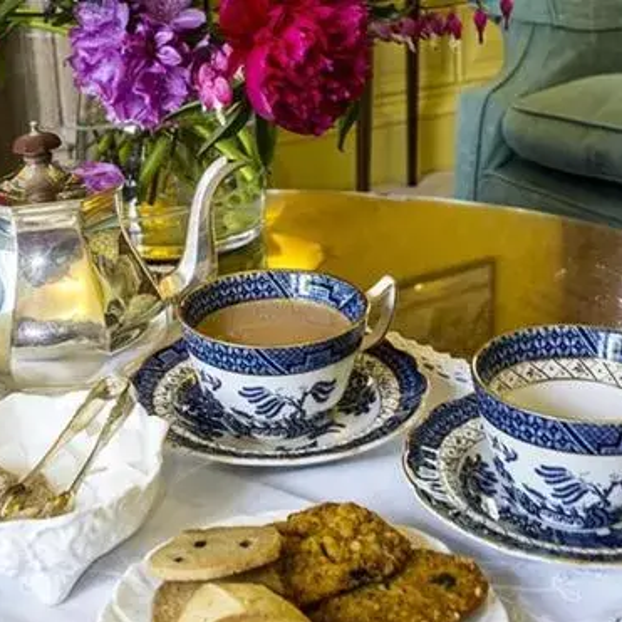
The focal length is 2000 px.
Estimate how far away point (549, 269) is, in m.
1.283
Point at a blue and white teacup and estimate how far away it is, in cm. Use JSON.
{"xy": [282, 368], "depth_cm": 98.7}
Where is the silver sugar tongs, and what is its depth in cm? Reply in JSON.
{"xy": [67, 435], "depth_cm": 97.8}
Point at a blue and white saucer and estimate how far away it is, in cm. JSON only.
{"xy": [326, 441], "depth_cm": 101.5}
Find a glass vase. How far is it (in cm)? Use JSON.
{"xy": [178, 180], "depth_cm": 124.2}
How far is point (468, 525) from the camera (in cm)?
92.4
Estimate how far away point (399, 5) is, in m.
1.169
